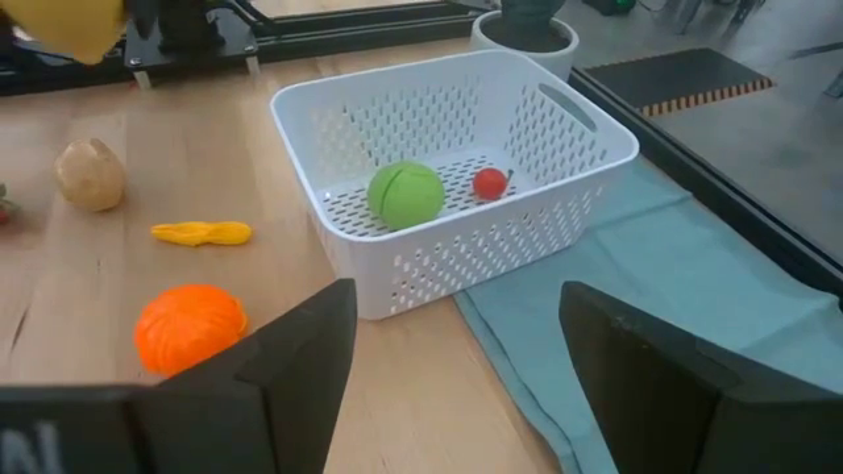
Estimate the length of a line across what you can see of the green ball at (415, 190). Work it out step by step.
Actual span ≈ 5.4 cm
Opposite edges: (366, 205), (442, 183)
Apparent span = √((442 − 366)² + (205 − 183)²) = 79 px
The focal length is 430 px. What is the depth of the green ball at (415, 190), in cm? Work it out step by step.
Depth = focal length × actual span / apparent span = 430 × 5.4 / 79 = 29.4 cm
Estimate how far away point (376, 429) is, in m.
0.219
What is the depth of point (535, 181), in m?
0.347
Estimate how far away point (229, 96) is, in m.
0.428
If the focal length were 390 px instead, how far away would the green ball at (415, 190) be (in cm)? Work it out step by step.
Depth = focal length × actual span / apparent span = 390 × 5.4 / 79 = 26.7 cm
